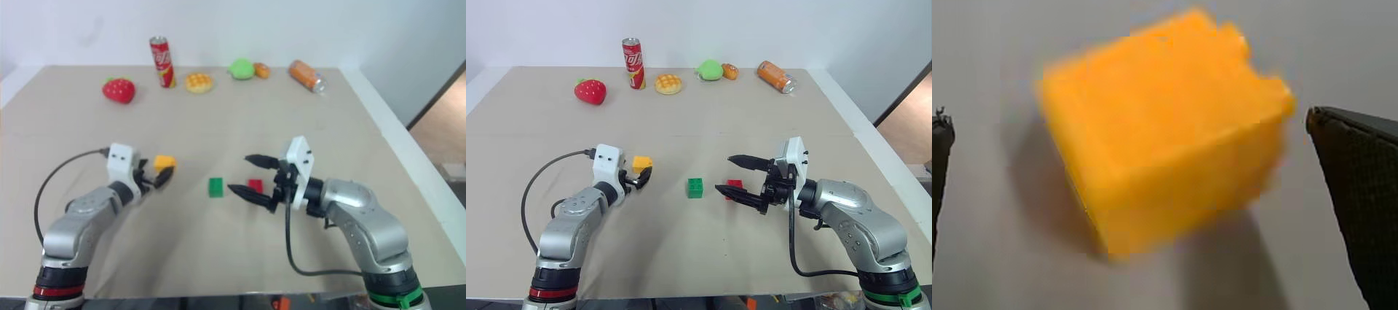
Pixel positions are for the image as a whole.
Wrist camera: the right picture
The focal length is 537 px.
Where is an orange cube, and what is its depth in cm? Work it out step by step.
Location: (1164, 129)
Edge pixels: (1067, 170), (1283, 82)
Span in pixels = √((1283 - 1067)² + (170 - 82)²) = 233 px
Actual span ≈ 4.5 cm
Distance from the camera = focal length × actual span / span in pixels = 537 × 4.5 / 233 = 10.4 cm
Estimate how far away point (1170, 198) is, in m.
0.104
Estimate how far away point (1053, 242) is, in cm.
12.0
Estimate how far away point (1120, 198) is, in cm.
9.6
